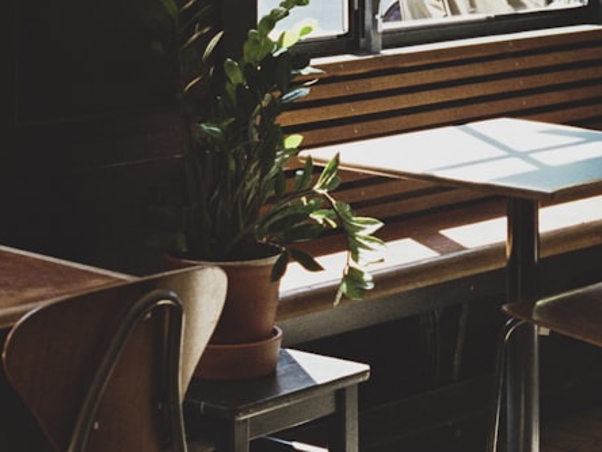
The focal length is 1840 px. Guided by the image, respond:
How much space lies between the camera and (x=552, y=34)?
613 centimetres

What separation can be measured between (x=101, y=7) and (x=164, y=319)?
60.0 inches

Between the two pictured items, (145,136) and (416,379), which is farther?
(416,379)

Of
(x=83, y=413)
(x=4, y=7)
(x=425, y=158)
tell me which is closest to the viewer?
(x=83, y=413)

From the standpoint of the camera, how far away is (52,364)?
2.66 m

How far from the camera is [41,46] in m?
4.01

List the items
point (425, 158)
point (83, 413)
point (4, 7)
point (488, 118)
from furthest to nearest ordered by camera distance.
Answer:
point (488, 118)
point (425, 158)
point (4, 7)
point (83, 413)

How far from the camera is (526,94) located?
596 cm

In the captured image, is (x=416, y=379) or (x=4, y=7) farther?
(x=416, y=379)

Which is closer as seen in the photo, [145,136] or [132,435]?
[132,435]

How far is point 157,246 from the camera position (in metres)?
3.82

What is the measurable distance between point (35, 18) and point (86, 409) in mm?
1535

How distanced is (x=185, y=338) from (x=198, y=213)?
3.33 feet

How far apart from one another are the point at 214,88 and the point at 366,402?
1.19 meters

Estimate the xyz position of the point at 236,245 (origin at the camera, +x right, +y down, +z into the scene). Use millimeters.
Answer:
(-134, 39, 3806)

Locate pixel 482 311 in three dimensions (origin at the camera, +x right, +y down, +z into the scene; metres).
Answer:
(0.55, 0.26, 5.61)

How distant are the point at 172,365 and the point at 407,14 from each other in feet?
10.4

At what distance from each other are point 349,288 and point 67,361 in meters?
1.26

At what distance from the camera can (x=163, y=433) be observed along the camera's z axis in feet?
9.40

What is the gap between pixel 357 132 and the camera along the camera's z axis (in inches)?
210

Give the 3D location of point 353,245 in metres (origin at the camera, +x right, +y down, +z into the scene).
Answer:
(0.11, 0.04, 3.76)

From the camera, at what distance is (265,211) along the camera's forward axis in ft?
15.4

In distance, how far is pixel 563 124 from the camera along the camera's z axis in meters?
6.06
